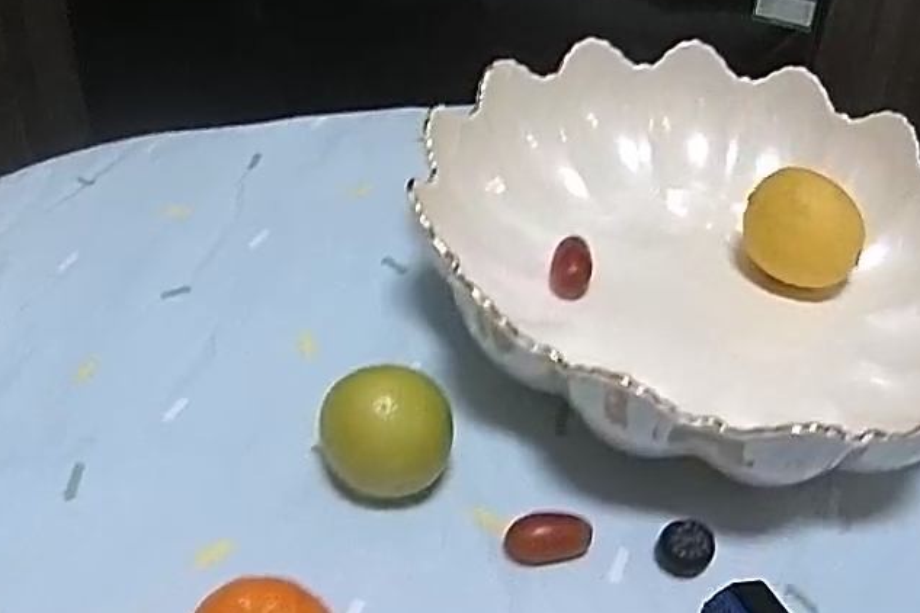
- If the right half of the photo were blacked out, could you still see the yellow lemon?
= no
- If you rotated the image a full 360 degrees, which side of the red date would the green fruit at pixel (384, 432) be on, left or right?
= left
- If the green fruit at pixel (384, 432) and the yellow lemon traded places in a tray, with the yellow lemon moving to where the green fruit at pixel (384, 432) is, which way in the image would the yellow lemon move, right or left?
= left
- If someone blew on the white scalloped bowl at pixel (766, 369) from the side facing away from the middle of the photo, which way would it drift in the image, left or right?
= left
- If the robot must leave behind whichever item appears nearer the top of the photo, which of the green fruit at pixel (384, 432) or the yellow lemon does it take?
= the green fruit
